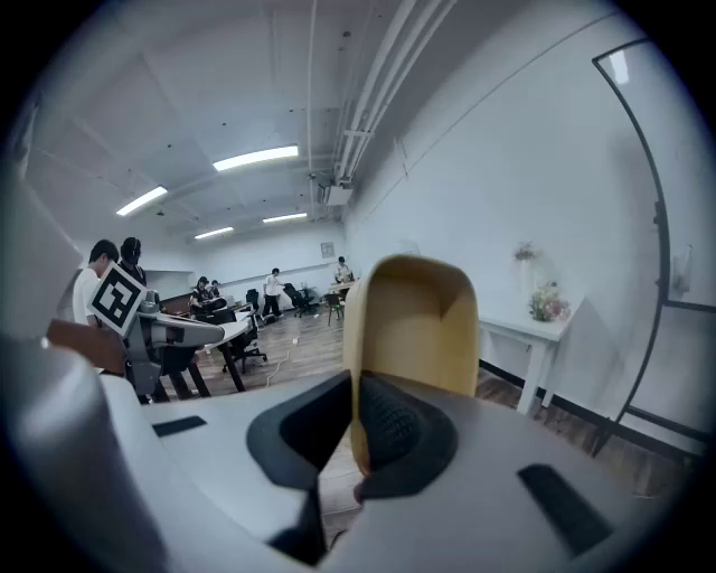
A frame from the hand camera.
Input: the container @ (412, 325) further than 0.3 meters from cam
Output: no
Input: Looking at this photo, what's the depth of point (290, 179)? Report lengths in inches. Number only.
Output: 130.9
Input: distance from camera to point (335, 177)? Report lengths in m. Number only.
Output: 3.064
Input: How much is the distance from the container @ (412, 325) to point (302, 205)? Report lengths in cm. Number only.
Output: 536.4
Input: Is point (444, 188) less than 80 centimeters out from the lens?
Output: no
